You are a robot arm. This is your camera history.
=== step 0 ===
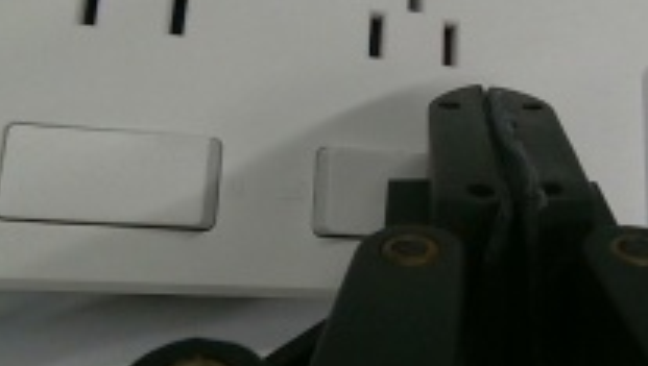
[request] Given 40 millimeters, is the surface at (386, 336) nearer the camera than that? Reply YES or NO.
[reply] NO
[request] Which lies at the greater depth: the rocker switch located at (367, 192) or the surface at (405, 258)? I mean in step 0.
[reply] The rocker switch located at (367, 192) is further.
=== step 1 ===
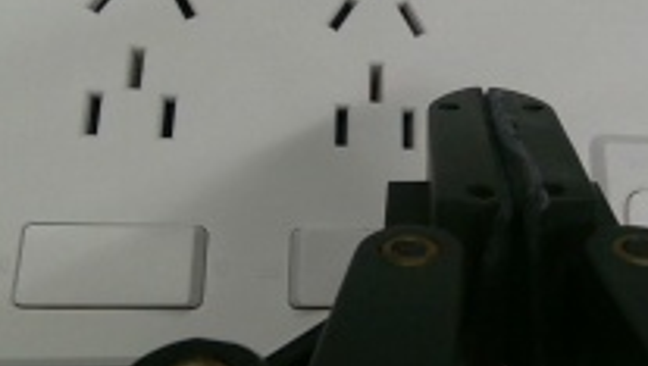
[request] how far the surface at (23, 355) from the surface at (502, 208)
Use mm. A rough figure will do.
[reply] Roughly 83 millimeters in a straight line.
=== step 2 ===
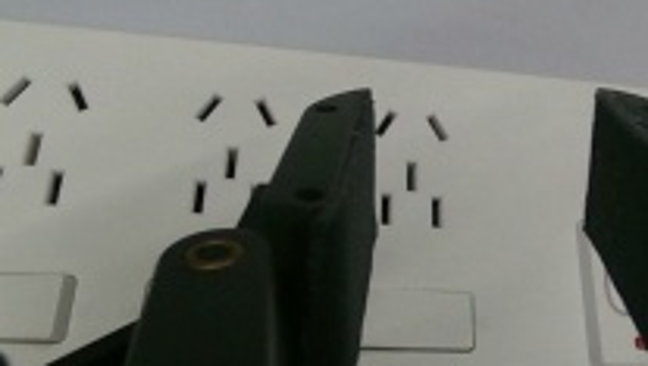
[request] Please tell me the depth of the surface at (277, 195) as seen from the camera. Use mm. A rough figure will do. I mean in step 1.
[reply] Depth: 126 millimeters.
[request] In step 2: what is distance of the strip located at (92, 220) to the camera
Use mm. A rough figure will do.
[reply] About 163 millimeters from the camera.
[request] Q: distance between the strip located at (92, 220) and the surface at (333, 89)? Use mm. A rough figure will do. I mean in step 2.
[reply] About 64 millimeters.
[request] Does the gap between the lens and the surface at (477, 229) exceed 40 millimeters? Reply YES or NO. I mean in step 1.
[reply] YES
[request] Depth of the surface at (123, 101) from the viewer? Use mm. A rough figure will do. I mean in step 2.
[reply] Somewhere near 173 millimeters.
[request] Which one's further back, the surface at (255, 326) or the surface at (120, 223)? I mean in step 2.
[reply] I'd go with the surface at (120, 223).
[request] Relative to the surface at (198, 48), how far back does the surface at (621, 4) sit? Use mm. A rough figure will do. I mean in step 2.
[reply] The gap is 42 millimeters.
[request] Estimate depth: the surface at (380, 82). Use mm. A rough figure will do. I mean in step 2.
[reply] Roughly 179 millimeters from the viewpoint.
